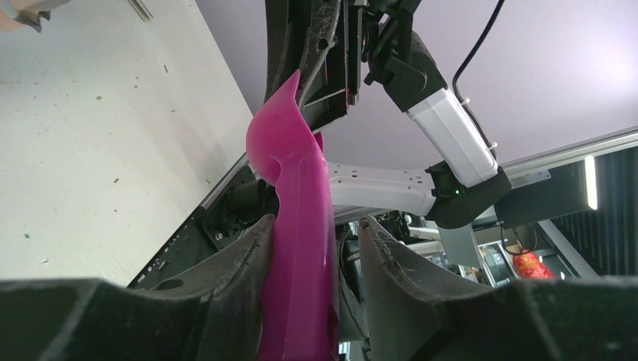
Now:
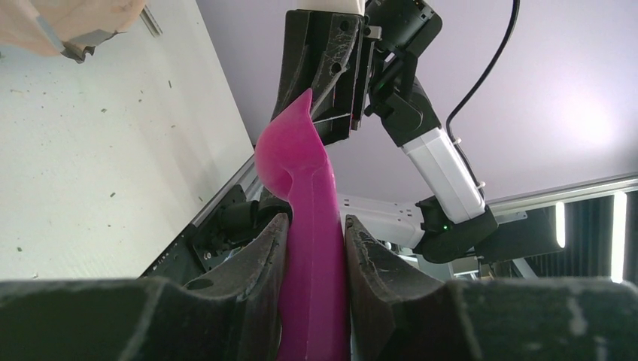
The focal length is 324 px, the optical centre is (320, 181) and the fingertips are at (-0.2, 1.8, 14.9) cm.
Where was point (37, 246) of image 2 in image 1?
[45, 232]
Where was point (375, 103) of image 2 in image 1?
[374, 70]
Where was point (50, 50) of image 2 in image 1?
[9, 23]
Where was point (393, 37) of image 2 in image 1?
out of view
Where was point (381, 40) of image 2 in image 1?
[370, 5]
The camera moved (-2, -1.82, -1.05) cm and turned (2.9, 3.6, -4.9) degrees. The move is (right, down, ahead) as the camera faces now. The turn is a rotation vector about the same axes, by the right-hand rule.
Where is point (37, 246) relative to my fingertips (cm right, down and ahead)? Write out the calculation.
Match in image 1: (45, 232)
Lens distortion: small
Without the rotation = (45, 232) rotated by (-2.9, -3.6, 4.9) degrees = (1, 226)
Shift in x = 1 - 37 = -36 px
Pixels from centre = 1 - 320 = -319 px
Depth = (focal length · move right - pixels from centre · move ahead) / shift = (324 · (-2) - (-319) · (-1.05)) / (-36) = (-648 - 334.95) / (-36) = -982.95 / (-36) = 27.3 cm
Right of the camera ≈ -24.1 cm
Down from the camera ≈ 5.5 cm
Offset = (right, down, depth) - fingertips = (-24.1, 5.5, 27.3) - (-0.2, 1.8, 14.9) = (-23.9, 3.7, 12.4) cm
Between the fingers? no
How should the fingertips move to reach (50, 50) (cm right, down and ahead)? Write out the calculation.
Match in image 1: (9, 23)
Lens distortion: small
Without the rotation = (9, 23) rotated by (-2.9, -3.6, 4.9) degrees = (-9, 6)
Shift in x = -9 - 50 = -59 px
Pixels from centre = -9 - 320 = -329 px
Depth = (focal length · move right - pixels from centre · move ahead) / shift = (324 · (-2) - (-329) · (-1.05)) / (-59) = (-648 - 345.45) / (-59) = -993.45 / (-59) = 16.8 cm
Right of the camera ≈ -14.2 cm
Down from the camera ≈ -6.9 cm
Offset = (right, down, depth) - fingertips = (-14.2, -6.9, 16.8) - (-0.2, 1.8, 14.9) = (-14.0, -8.7, 1.9) cm
Between the fingers? no
